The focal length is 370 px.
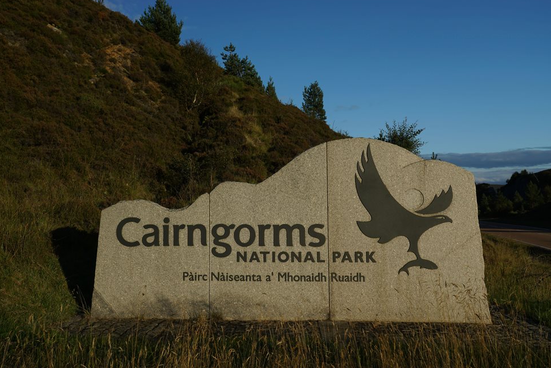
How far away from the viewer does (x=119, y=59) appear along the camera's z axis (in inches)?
814

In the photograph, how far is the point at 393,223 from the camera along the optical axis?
5234 millimetres

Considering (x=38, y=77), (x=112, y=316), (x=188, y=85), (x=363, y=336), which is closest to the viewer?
(x=363, y=336)

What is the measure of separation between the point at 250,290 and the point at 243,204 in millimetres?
1222

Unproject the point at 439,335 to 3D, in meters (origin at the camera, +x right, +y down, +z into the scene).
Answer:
(1.90, 1.75, 4.30)

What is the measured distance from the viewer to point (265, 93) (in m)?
29.6

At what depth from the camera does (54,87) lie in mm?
14919

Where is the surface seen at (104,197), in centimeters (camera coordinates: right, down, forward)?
(-454, 36, 975)

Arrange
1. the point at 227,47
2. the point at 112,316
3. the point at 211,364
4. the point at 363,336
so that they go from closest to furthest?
the point at 211,364 < the point at 363,336 < the point at 112,316 < the point at 227,47

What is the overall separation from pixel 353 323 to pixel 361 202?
1.65m

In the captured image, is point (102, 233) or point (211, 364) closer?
point (211, 364)

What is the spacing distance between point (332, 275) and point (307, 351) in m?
1.67

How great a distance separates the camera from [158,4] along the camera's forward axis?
32.0 m

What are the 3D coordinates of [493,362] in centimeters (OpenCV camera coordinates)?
(202, 165, 344)

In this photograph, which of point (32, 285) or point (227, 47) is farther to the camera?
point (227, 47)

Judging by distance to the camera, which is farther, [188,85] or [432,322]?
[188,85]

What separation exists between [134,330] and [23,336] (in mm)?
1189

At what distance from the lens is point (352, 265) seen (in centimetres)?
520

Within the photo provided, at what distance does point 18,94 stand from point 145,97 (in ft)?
20.9

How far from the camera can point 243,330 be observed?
15.6 ft

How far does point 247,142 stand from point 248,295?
12625 millimetres

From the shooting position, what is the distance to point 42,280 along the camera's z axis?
18.1 ft

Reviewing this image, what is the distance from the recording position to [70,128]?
13.2 m
